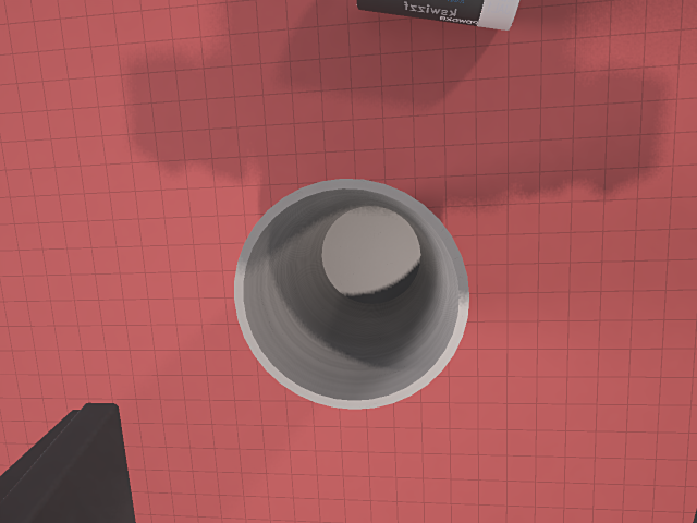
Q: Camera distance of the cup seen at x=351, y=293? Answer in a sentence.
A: Measured from the camera, the cup seen at x=351, y=293 is 24.3 cm away.
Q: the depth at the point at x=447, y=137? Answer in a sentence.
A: From the look of it, the point at x=447, y=137 is 22.8 cm from the camera.
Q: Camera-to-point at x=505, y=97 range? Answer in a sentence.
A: The estimated depth of the point at x=505, y=97 from the camera is 22.2 cm.
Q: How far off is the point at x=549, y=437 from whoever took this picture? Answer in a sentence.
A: The camera sees the point at x=549, y=437 at a depth of 24.7 cm.
